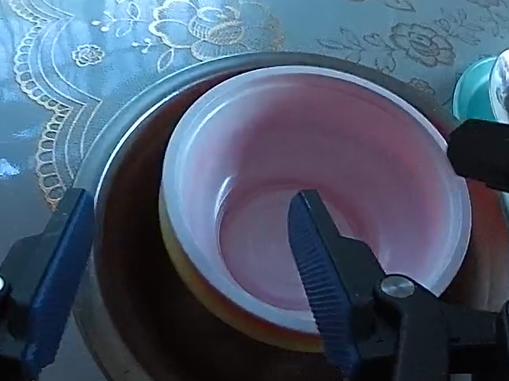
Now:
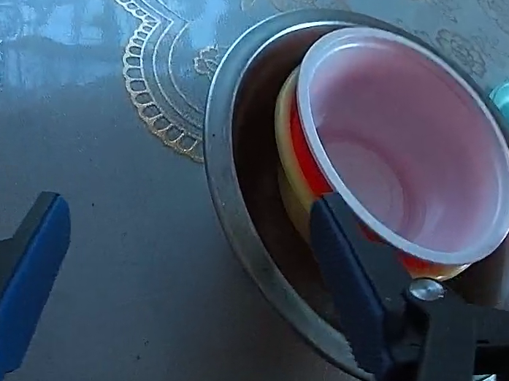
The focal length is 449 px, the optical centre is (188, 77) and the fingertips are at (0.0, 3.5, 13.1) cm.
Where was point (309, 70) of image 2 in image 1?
[183, 140]
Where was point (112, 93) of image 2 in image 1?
[27, 192]
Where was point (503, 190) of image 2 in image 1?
[454, 197]
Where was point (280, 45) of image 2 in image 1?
[154, 120]
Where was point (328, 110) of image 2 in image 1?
[240, 164]
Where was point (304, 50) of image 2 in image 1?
[178, 119]
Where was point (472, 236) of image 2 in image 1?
[433, 257]
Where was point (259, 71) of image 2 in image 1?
[136, 152]
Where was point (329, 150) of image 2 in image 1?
[248, 211]
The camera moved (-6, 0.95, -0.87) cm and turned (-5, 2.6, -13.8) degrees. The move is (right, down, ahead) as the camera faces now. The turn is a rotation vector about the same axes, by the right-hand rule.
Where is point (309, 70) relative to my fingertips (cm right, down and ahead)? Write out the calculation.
Same point in image 1: (183, 140)
Lens distortion: small
With the camera's turn undone = (183, 140) rotated by (5, -2.6, 13.8) degrees = (153, 95)
Disparity in x = 153 - 309 = -156 px
Pixels from centre = 153 - 188 = -35 px
Depth = (focal length × move right - pixels from centre × move ahead) / disparity = (449 × (-6) - (-35) × (-0.87)) / (-156) = (-2694 - 30.45) / (-156) = -2724.45 / (-156) = 17.5 cm
Right of the camera = (x - centre x) × depth / focal length = (309 - 188) × 17.5 / 449 = 4.7 cm
Down from the camera = (y - centre y) × depth / focal length = (70 - 77) × 17.5 / 449 = -0.3 cm
From the fingertips = (right, down, depth) - fingertips = (4.7, -0.3, 17.5) - (0.0, 3.5, 13.1) = (4.7, -3.8, 4.4) cm
Would closing now pinch that exact spot? no
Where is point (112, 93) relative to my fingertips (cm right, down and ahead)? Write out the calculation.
Same point in image 1: (27, 192)
Lens distortion: too large to triangulate
Depth by eye ≈ 21.1 cm
Right of the camera = (x - centre x) × depth / focal length = (112 - 188) × 21.1 / 449 = -3.6 cm
Down from the camera = (y - centre y) × depth / focal length = (93 - 77) × 21.1 / 449 = 0.8 cm
From the fingertips = (right, down, depth) - fingertips = (-3.6, 0.8, 21.1) - (0.0, 3.5, 13.1) = (-3.6, -2.7, 8.0) cm
Would closing now pinch that exact spot? no
